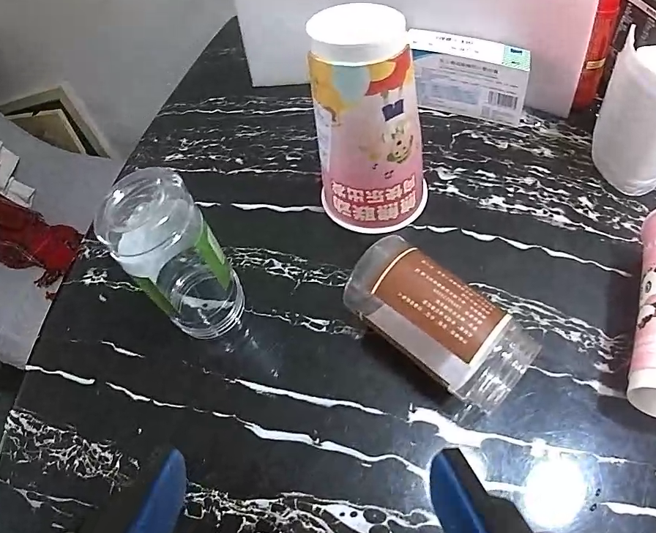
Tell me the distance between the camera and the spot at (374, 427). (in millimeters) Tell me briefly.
Somewhere near 281 millimeters.

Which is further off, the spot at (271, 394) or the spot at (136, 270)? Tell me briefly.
The spot at (271, 394), I'd say.

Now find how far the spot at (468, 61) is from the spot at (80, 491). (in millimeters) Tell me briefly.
Around 494 millimeters, point to point.

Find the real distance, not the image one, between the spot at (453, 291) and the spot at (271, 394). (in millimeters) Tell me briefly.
143 millimeters or so.

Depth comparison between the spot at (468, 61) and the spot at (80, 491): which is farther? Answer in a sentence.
The spot at (468, 61) lies farther out.

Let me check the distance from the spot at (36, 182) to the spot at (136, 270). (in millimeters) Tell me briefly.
Looks like 813 millimeters.

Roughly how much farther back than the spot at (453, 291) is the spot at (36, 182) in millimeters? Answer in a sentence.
That's about 573 millimeters.

